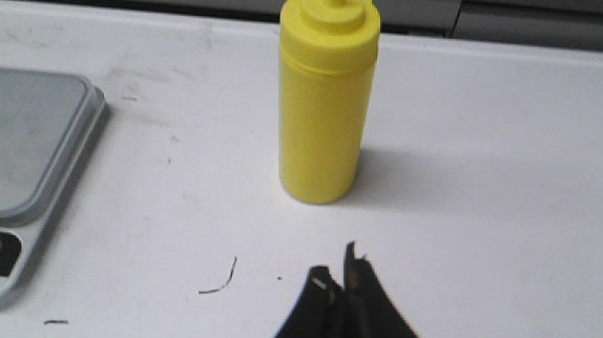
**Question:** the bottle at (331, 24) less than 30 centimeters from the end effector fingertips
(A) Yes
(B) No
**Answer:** (A) Yes

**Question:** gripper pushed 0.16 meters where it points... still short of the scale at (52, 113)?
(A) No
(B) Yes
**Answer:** (B) Yes

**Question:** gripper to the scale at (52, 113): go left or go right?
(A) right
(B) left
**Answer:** (B) left

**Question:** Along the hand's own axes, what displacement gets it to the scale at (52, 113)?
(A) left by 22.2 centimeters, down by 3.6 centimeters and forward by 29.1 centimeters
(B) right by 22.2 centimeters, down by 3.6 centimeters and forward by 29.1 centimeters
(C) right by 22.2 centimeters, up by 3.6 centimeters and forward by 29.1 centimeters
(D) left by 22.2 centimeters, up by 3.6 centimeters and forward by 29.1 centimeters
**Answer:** (A) left by 22.2 centimeters, down by 3.6 centimeters and forward by 29.1 centimeters

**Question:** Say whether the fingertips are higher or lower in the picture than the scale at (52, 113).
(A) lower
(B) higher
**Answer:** (A) lower

